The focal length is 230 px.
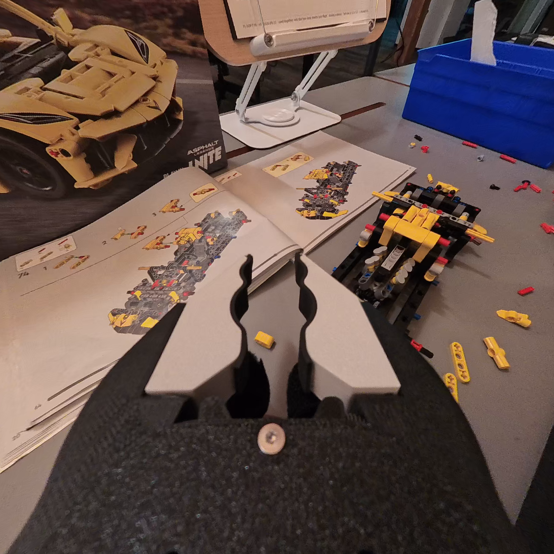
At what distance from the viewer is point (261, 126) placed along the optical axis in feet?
1.47

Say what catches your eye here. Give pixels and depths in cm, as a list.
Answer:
- box (99, 98): 22.3 cm
- grey table (374, 150): 40.3 cm
- open manual (168, 249): 24.9 cm
- white stand (278, 120): 44.9 cm
- half-built car (419, 243): 18.1 cm
- blue bin (486, 101): 37.6 cm

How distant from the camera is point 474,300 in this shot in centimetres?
22.3

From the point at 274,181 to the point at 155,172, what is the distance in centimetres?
15.5

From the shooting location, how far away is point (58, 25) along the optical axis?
0.18 meters

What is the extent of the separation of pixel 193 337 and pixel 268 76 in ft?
12.36

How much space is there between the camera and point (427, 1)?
2.91 meters

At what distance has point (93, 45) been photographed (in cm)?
20.2

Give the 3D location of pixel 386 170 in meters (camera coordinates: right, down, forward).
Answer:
(0.169, -0.163, 0.357)

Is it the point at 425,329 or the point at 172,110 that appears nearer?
the point at 425,329

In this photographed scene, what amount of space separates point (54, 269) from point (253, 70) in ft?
1.26

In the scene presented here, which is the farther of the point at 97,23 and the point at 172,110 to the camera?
the point at 172,110

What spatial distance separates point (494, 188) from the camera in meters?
0.33

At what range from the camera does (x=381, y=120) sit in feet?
1.58

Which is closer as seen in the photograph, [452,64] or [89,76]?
[89,76]

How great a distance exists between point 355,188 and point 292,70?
3742 millimetres

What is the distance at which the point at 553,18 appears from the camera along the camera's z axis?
321.8cm

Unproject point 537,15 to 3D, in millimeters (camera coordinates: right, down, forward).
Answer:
(4514, -4529, 4025)
